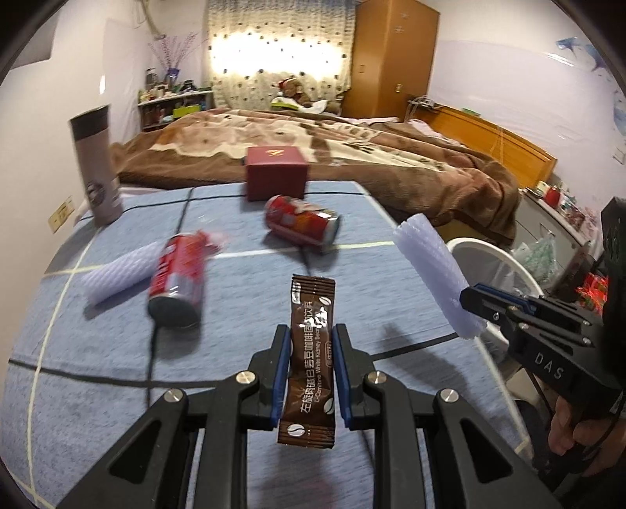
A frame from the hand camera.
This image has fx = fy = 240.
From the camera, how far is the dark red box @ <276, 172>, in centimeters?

34.6 cm

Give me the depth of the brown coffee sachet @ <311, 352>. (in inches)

4.4 in

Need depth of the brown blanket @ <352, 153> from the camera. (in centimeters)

82.5 cm

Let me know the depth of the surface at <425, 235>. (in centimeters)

17.6 cm

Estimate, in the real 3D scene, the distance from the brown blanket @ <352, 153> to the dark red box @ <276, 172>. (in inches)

23.7 in

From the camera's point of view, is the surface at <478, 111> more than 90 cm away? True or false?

true

